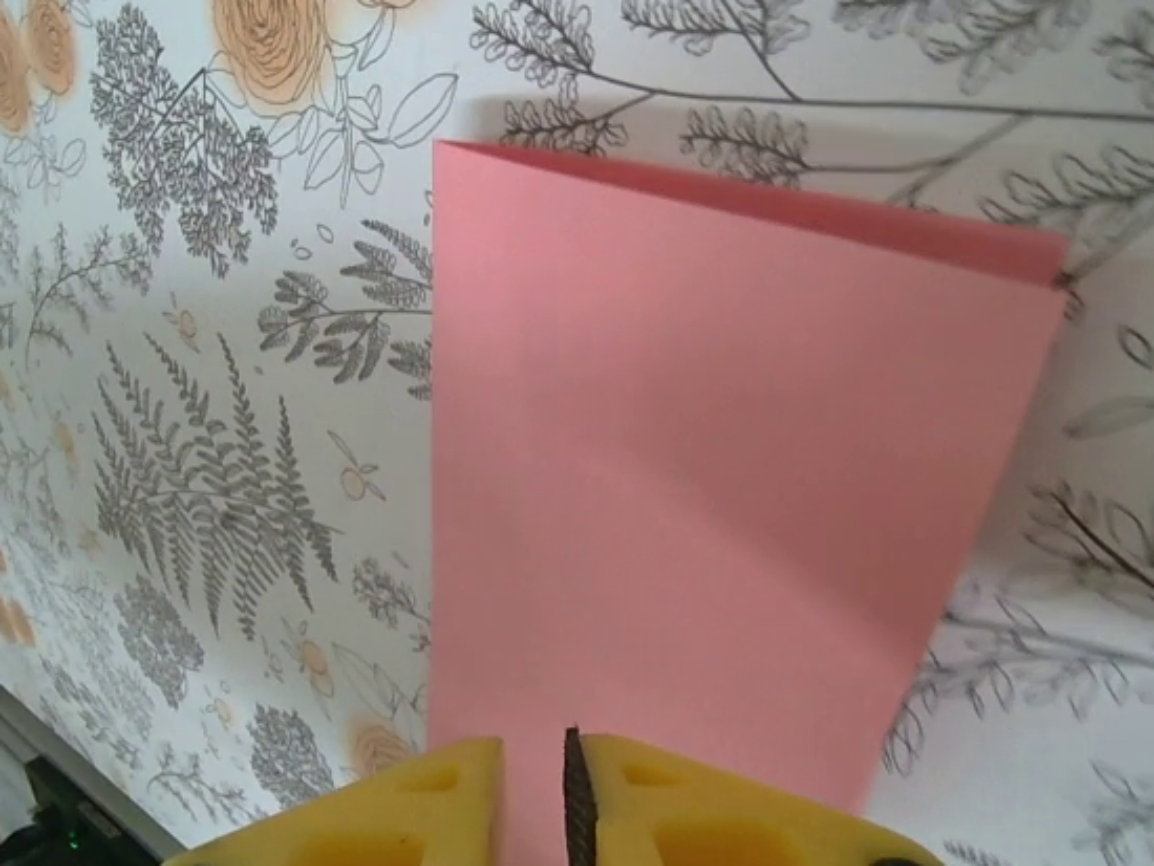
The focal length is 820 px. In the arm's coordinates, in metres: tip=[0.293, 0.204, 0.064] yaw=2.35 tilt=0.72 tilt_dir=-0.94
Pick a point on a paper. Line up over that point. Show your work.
Paper: pixel (714, 481)
Going straight down, the gripper lands at: (735, 610)
Gap right in the image ≈ -0.004 m
Gap up in the image ≈ 0.021 m
Image right, in the arm's axes = (cos(yaw), sin(yaw)) = (cos(2.35), sin(2.35)) = (-0.703, 0.711)
Image up, in the arm's axes = (-sin(yaw), cos(yaw)) = (-0.711, -0.703)
Move = gap right · image right + gap up · image up = -0.004 · (-0.703, 0.711) + 0.021 · (-0.711, -0.703) = (-0.012, -0.018) m
New position = tip + move = (0.293, 0.204) + (-0.012, -0.018) = (0.281, 0.186) m
Distance to move = √((-0.012)² + (-0.018)²) = 0.022 m
Lined up to begin with (within 0.02 m)? 0.022 ≥ 0.02, so no
